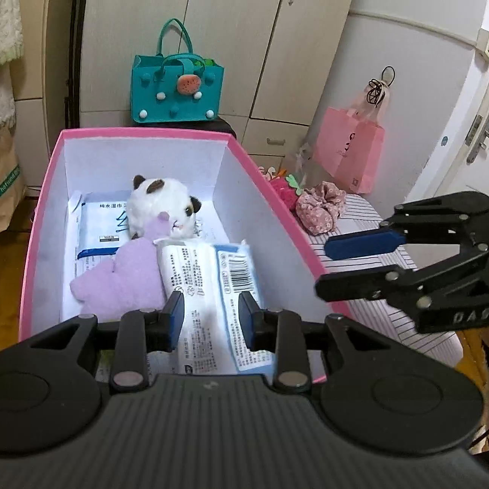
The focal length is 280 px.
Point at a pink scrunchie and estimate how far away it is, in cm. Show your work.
Location: (320, 207)
Opposite edges: (300, 195), (338, 218)
Size in pixels = sqrt((338 - 300)**2 + (218 - 195)**2) = 44 px
Physical size ~ 6.7 cm
Depth = focal length * physical size / size in pixels = 280 * 6.7 / 44 = 42.6 cm
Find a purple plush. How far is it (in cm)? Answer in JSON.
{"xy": [122, 278], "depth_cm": 22.5}
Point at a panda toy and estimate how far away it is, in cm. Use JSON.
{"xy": [164, 203], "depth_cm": 26.0}
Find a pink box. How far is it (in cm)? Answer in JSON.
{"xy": [40, 233], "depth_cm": 17.8}
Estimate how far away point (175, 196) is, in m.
0.27
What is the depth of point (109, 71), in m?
0.84
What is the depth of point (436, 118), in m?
0.61
